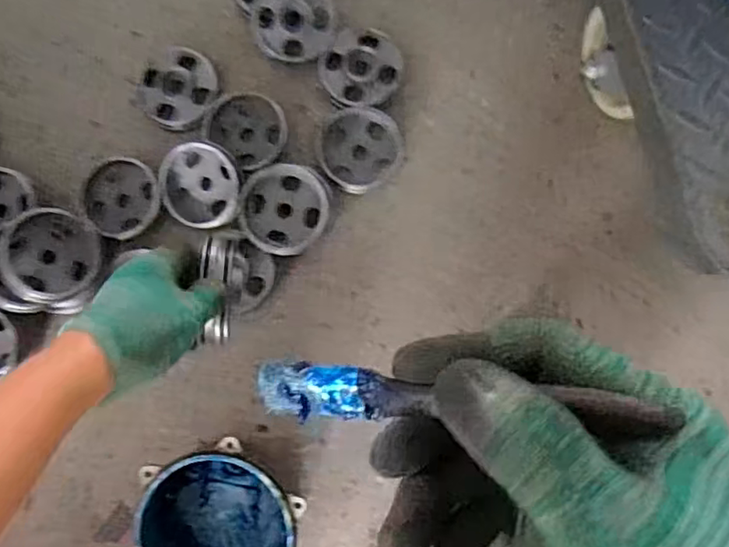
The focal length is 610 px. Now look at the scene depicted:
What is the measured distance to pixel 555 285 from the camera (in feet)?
2.149

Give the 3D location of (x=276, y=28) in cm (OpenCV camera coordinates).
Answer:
(-9.6, -26.4, 64.7)

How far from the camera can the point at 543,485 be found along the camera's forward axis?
0.169 meters

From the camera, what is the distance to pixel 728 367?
2.170 feet

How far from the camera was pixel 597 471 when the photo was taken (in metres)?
0.170

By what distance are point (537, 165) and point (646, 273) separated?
0.505 ft

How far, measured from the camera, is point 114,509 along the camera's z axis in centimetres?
61.7

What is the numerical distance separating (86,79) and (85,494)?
45.9 cm

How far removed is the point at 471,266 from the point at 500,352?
1.500 ft

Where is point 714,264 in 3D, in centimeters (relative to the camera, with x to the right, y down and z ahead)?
(25.7, -0.8, 49.3)

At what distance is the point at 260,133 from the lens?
0.658 meters

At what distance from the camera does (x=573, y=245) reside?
0.663 meters

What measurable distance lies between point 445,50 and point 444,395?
558 mm

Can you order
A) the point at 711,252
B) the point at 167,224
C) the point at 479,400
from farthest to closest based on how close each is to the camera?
the point at 167,224
the point at 711,252
the point at 479,400

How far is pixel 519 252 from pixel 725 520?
1.634 ft

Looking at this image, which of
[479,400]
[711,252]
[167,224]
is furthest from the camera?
[167,224]

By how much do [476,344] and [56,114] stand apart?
0.638 metres

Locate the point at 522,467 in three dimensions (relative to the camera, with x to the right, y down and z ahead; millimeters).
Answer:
(41, 51, 170)

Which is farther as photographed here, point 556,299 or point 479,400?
point 556,299

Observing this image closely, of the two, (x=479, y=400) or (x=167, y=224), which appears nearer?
(x=479, y=400)

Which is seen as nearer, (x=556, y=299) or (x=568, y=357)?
(x=568, y=357)

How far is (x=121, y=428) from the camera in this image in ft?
2.073

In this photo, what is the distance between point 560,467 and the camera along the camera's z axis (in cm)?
16.8
